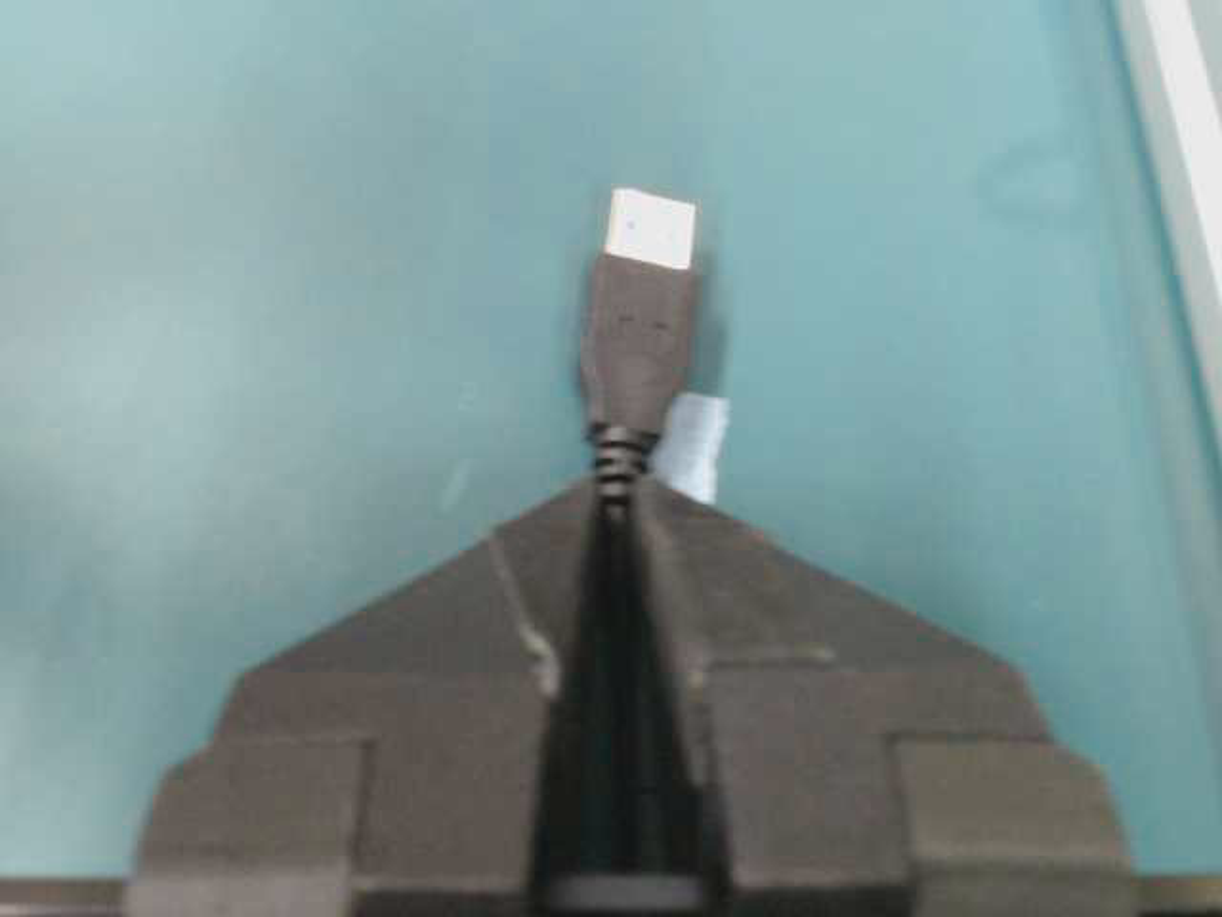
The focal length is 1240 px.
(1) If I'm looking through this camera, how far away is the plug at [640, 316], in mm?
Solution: about 165 mm
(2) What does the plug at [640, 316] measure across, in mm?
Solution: about 14 mm
